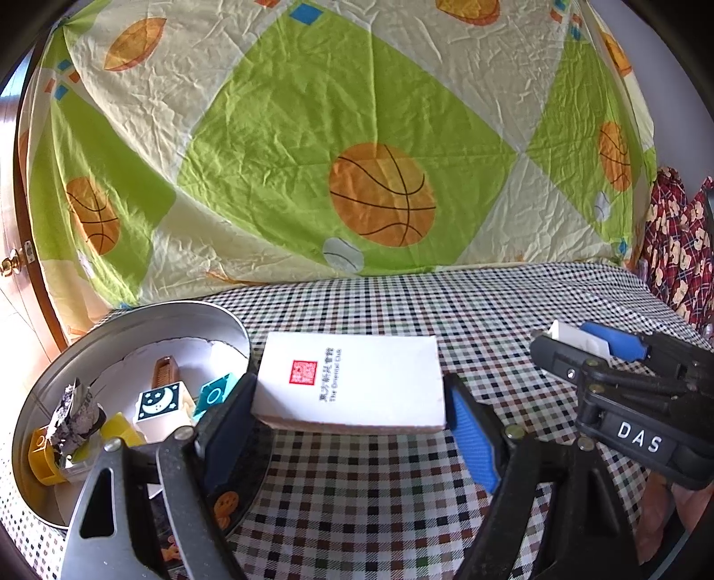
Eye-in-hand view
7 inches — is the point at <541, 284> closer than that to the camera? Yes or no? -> no
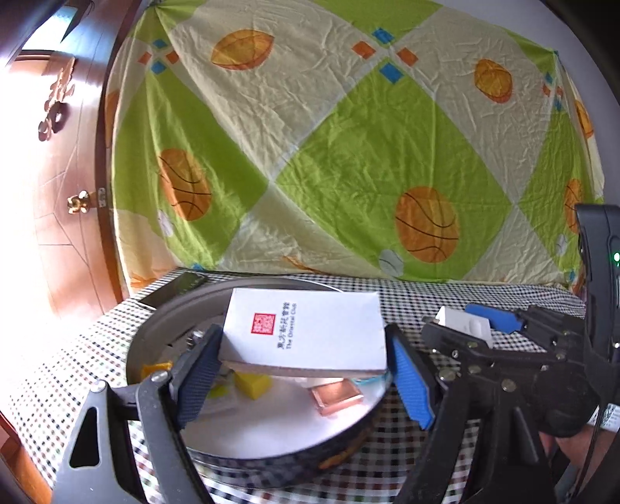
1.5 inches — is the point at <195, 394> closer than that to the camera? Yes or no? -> no
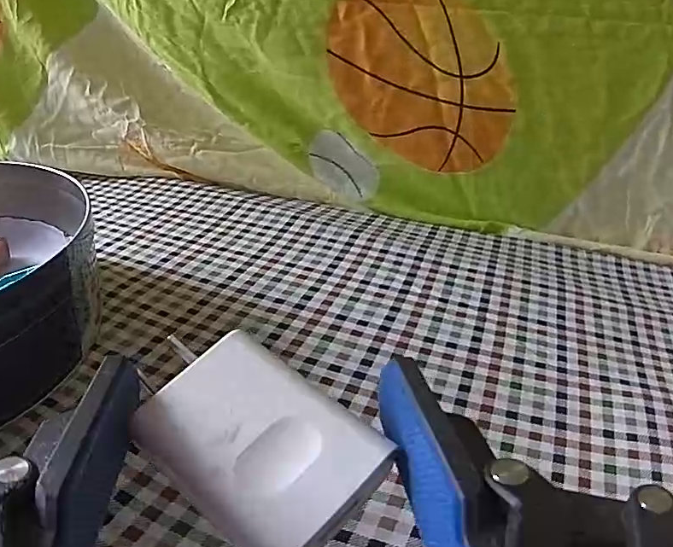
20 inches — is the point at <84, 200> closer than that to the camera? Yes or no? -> yes
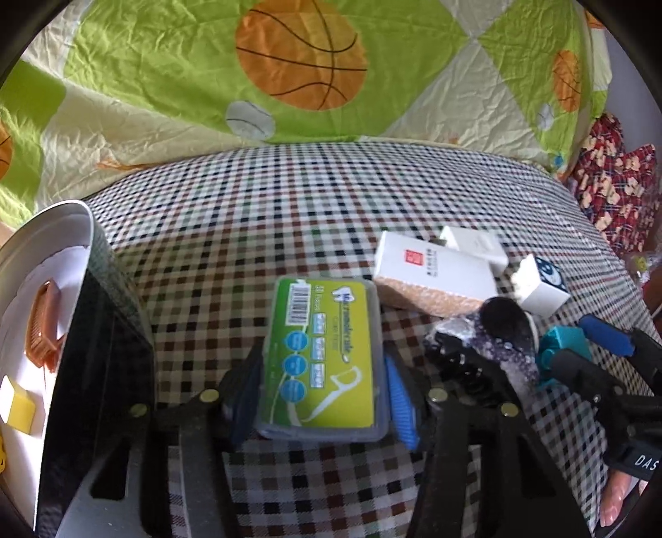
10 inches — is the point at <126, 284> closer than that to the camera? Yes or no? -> yes
